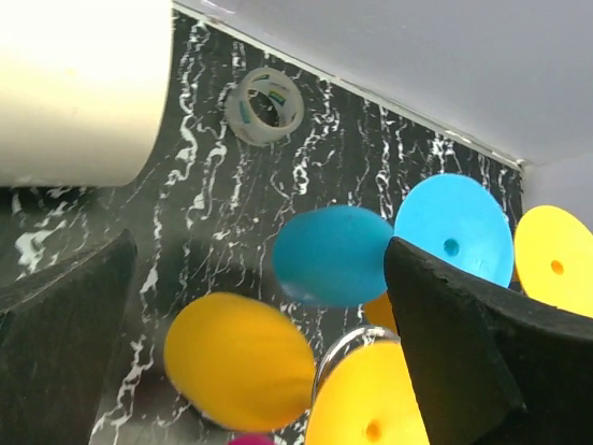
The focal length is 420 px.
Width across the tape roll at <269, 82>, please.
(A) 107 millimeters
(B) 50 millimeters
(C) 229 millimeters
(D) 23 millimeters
A
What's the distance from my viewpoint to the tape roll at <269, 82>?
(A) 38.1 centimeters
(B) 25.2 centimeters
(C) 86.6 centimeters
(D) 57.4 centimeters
D
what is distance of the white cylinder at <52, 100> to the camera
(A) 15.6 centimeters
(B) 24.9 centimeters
B
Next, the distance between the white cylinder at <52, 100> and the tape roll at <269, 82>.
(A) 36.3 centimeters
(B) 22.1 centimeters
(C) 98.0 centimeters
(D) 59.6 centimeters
A
